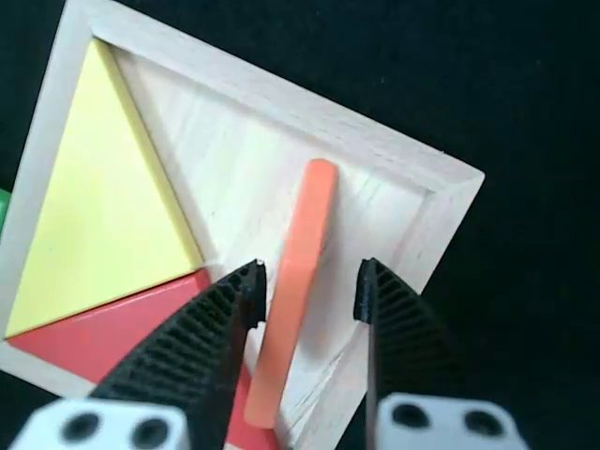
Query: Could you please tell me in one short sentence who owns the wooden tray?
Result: I'm sorry, but I can't tell who owns the tray from the photo.
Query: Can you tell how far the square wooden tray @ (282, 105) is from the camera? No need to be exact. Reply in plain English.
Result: I'd estimate 125 mm.
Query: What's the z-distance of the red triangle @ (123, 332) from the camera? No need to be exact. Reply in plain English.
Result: Around 143 mm.
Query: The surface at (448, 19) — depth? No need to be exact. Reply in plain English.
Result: The surface at (448, 19) sits about 119 mm away.
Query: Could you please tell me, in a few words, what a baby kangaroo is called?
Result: It's called a joey.
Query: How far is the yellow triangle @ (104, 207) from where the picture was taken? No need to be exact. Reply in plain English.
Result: 134 mm from the camera.
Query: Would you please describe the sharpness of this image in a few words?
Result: Slightly soft and a bit blurry.
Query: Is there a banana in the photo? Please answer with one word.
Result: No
